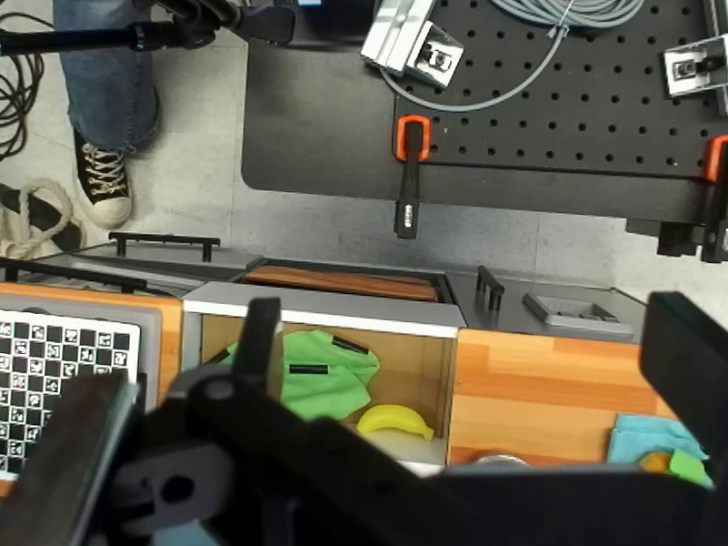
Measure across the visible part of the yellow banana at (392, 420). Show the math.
Actual size ~ 8.5 cm
Endpoints: (361, 417), (427, 424)
Apparent size = sqrt((427 - 361)**2 + (424 - 417)**2) = 66 px
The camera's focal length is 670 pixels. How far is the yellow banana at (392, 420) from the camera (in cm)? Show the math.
Distance from the camera = focal length * actual size / apparent size = 670 * 8.5 / 66 = 86.3 cm
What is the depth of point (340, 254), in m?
1.346
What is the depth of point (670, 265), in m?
1.280
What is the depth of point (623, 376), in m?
0.732
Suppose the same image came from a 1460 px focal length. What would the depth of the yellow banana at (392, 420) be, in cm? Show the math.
Distance from the camera = focal length * actual size / apparent size = 1460 * 8.5 / 66 = 188.0 cm
